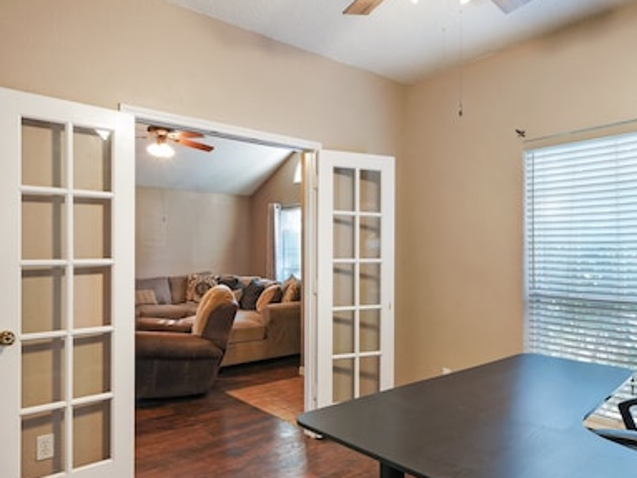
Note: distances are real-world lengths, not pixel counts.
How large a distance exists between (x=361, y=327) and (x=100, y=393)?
1771mm

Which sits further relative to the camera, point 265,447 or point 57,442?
point 265,447

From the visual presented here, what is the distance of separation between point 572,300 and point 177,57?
9.22ft

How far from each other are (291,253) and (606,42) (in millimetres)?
5852

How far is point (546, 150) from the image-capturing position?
2.94 m

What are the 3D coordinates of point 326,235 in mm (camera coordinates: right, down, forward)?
(76, -20, 3318)

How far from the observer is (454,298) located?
348cm

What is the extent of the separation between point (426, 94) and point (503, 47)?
75cm

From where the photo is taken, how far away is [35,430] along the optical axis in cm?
236

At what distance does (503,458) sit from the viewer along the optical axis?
117 cm

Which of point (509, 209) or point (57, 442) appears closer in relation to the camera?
point (57, 442)

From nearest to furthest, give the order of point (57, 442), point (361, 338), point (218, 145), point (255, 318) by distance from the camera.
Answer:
point (57, 442) → point (361, 338) → point (255, 318) → point (218, 145)

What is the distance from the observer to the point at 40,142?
95.5 inches

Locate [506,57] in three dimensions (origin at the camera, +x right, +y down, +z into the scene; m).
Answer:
(1.31, -1.25, 3.15)

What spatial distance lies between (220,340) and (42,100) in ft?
8.30

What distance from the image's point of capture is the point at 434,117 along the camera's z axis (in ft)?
12.1

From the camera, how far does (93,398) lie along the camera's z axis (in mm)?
2480

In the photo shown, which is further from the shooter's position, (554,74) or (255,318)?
(255,318)

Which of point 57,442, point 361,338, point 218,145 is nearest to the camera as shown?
point 57,442

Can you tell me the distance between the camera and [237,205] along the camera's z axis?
8.68 metres

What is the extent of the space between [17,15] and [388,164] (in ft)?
7.59

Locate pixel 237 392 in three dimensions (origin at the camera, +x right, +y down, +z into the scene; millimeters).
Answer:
(-739, 1442, 4449)

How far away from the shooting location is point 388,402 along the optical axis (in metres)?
1.66
